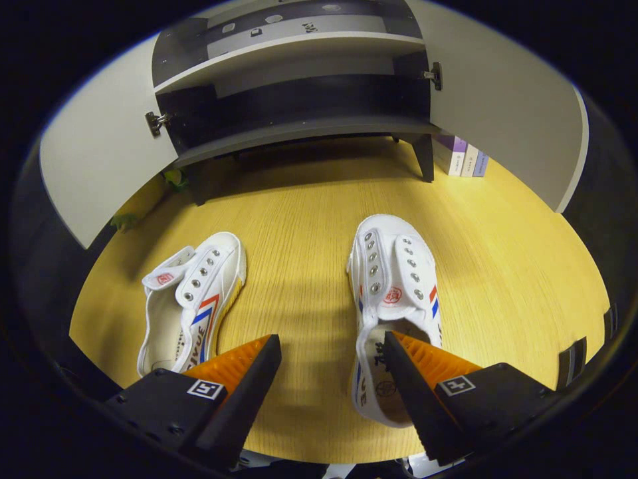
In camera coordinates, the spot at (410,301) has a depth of 139 millimeters.
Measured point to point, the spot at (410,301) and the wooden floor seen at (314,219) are 207 millimeters apart.
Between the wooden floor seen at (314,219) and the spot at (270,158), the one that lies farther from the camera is the spot at (270,158).
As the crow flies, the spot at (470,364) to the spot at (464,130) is 274 millimeters.
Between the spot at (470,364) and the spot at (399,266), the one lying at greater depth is the spot at (399,266).
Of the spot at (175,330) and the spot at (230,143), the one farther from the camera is the spot at (230,143).
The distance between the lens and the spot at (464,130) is 181 millimeters.
